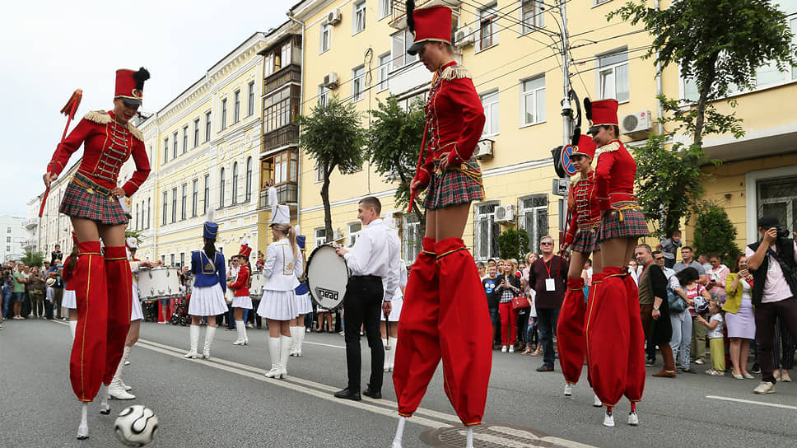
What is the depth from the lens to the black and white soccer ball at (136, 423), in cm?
370.7
